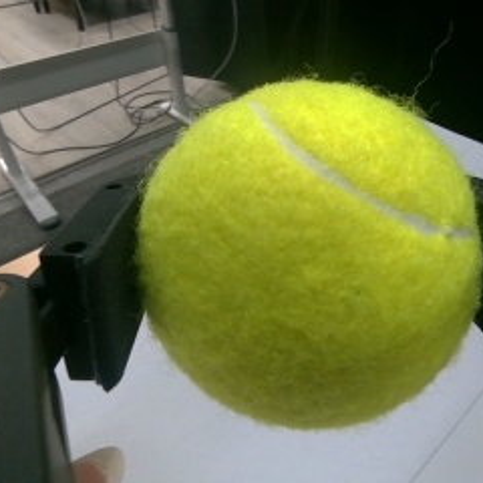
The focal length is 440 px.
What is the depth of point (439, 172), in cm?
7.8
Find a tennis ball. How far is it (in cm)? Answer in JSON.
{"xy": [308, 254], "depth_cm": 7.1}
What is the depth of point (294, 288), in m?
0.07
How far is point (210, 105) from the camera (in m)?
2.17
